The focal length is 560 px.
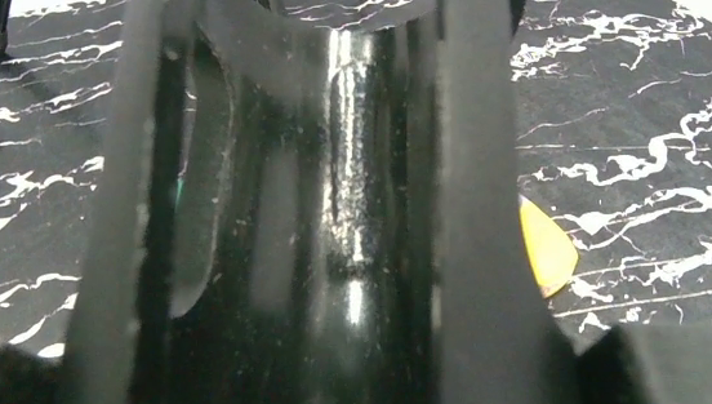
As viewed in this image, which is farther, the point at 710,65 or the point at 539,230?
the point at 710,65

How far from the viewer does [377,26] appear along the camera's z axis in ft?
1.54

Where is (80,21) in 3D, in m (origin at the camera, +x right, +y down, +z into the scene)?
(-0.239, -0.158, 0.502)

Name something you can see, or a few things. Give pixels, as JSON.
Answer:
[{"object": "glossy black clip", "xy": [355, 189]}]

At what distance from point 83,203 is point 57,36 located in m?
0.22

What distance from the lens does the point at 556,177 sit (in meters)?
0.33

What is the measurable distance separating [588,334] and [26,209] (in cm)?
32.9

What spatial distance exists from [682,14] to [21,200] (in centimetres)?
53.1

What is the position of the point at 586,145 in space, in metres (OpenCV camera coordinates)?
(0.151, -0.037, 0.354)

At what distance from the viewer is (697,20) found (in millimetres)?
463

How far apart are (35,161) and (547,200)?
32.0 cm

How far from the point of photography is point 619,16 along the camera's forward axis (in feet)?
1.54

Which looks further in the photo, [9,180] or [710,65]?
[710,65]

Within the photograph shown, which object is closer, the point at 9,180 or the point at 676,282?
the point at 676,282

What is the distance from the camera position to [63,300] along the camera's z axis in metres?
0.29

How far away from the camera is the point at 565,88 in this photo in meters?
0.40

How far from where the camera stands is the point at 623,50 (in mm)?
432

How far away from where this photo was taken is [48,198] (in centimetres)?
34.7
